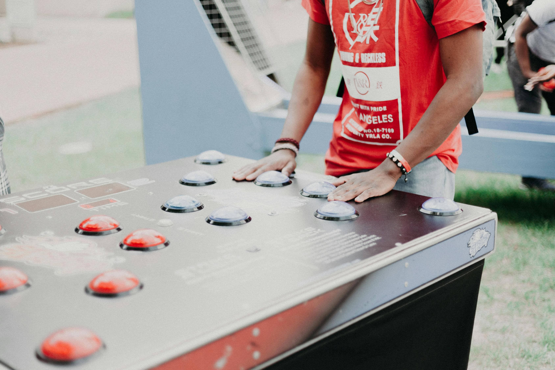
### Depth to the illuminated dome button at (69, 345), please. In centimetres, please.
I'd say 124.9 cm.

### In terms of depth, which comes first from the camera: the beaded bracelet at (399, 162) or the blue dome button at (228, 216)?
Going with the blue dome button.

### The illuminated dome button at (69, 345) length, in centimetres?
My estimate is 10.2 cm.

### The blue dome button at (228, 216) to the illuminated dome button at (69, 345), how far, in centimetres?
roughly 50.0 cm

